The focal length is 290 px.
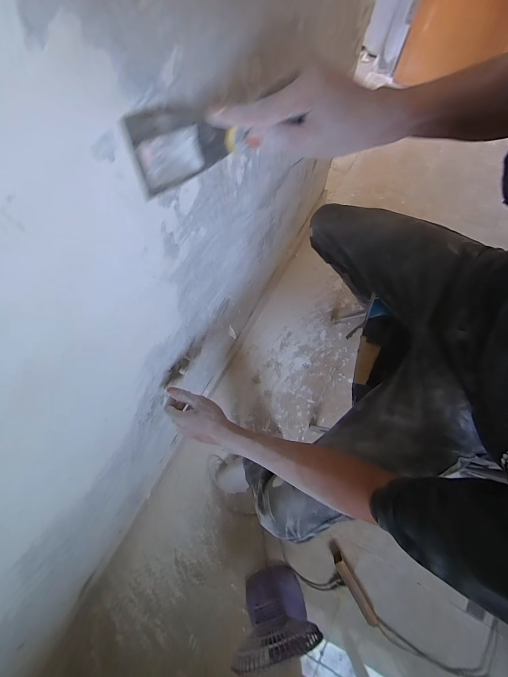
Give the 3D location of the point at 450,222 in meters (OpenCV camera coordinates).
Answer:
(0.736, -0.433, 1.091)

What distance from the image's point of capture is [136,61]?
0.691ft

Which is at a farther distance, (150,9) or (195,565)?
(195,565)

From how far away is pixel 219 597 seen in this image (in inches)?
33.17

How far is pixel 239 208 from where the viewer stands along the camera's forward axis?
487 mm

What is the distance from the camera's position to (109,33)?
0.609ft

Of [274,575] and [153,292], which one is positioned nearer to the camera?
[153,292]

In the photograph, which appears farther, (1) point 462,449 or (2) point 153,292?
(1) point 462,449

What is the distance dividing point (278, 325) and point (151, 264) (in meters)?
0.706

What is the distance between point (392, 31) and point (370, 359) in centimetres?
134.5

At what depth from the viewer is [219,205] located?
0.424 meters

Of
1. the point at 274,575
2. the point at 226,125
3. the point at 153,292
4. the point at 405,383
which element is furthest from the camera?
the point at 274,575

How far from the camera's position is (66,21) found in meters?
0.162

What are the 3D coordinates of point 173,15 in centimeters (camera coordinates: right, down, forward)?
(-6.0, -24.1, 21.8)

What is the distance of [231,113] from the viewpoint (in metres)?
0.247

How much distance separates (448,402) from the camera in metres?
0.462

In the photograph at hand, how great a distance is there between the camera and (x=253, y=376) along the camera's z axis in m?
0.973

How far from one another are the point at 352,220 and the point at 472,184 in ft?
2.369

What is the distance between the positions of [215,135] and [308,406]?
2.738ft

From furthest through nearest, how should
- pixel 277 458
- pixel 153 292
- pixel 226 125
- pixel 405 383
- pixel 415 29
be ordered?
pixel 415 29
pixel 405 383
pixel 277 458
pixel 153 292
pixel 226 125

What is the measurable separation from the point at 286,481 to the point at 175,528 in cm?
62.5

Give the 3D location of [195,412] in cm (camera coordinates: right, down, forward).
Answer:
(-9.6, 12.1, 47.7)

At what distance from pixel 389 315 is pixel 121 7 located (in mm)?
593
